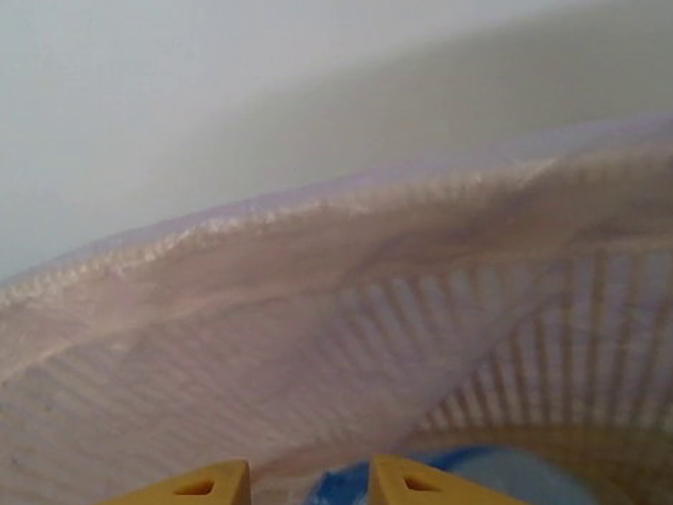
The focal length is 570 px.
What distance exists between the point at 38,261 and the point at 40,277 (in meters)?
0.474

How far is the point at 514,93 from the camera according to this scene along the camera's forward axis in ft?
1.077

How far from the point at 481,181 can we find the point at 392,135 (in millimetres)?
278

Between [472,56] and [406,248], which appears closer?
[406,248]

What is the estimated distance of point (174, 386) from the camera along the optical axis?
13.7 cm

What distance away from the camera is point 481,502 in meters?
0.074

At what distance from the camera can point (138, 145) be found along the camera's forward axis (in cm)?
38.2

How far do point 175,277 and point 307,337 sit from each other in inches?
1.22

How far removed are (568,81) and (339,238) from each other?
0.882ft

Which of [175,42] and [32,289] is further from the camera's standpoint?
[175,42]

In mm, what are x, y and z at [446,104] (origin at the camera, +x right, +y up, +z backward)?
(64, 86, -337)

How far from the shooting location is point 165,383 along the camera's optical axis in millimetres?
135

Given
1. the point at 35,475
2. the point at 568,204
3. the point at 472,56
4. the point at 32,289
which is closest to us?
the point at 568,204

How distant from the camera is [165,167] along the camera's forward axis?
0.399 metres

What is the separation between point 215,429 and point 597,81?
0.909ft

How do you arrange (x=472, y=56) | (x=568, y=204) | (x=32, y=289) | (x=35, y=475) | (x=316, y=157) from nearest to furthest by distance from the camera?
(x=568, y=204)
(x=32, y=289)
(x=35, y=475)
(x=472, y=56)
(x=316, y=157)

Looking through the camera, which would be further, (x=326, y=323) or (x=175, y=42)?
(x=175, y=42)

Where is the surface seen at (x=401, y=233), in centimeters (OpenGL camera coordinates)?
(1.1, 0.3, -9.7)

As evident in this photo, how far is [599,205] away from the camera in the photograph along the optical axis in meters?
0.088

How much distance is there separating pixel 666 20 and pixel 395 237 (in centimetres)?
26.4

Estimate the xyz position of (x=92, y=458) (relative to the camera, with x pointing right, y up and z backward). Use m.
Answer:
(-0.067, -0.056, -0.148)

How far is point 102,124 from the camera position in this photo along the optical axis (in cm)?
36.7

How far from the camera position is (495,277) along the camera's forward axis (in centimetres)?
10.3
